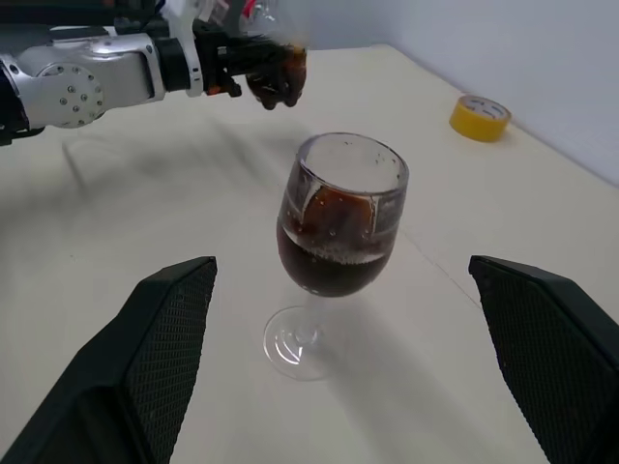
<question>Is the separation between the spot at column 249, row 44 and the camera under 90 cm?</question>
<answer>Yep</answer>
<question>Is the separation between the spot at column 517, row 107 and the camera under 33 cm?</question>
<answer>Nope</answer>
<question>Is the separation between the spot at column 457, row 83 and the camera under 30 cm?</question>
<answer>Nope</answer>
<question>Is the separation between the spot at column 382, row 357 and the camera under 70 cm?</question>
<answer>Yep</answer>
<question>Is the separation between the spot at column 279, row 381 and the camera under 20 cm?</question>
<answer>Nope</answer>
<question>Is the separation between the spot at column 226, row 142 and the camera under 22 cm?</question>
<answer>Nope</answer>
